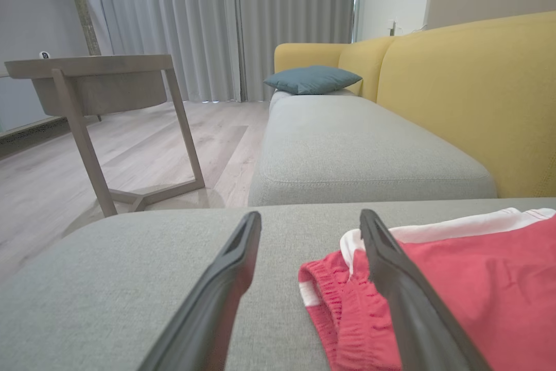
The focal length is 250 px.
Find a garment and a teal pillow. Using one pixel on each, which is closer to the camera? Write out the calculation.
Garment: pixel (516, 266), depth ~ 21.0 cm
Teal pillow: pixel (316, 79), depth ~ 151.0 cm
Comparison: 21.0 < 151.0
Closer to the camera: garment
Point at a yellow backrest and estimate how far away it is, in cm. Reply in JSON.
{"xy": [516, 84], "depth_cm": 54.6}
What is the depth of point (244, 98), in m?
3.434
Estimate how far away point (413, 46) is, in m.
1.061
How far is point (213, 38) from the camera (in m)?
3.086
